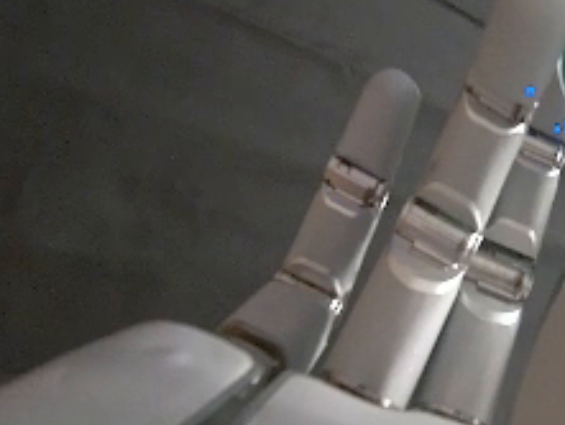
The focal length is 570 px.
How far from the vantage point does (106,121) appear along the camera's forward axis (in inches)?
19.58

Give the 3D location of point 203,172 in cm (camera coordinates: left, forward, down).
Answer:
(5.5, 51.4, -2.7)

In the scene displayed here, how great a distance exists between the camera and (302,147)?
52.1 centimetres

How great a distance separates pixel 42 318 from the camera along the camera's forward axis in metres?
0.516

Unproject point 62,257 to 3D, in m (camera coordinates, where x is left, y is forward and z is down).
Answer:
(0.151, 0.510, 0.035)

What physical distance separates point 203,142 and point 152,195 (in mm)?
55

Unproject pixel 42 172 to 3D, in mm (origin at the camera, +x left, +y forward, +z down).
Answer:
(157, 499, -22)

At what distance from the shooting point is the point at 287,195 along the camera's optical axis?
0.526 m

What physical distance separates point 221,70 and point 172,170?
82 millimetres

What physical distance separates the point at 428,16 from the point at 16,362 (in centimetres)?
41.7

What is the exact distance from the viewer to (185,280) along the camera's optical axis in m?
0.527

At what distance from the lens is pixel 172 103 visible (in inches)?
19.76

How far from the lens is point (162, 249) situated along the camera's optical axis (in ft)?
1.705

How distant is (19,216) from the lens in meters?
0.502

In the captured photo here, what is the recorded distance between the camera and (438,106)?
0.532 m

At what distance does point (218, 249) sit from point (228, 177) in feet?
0.186
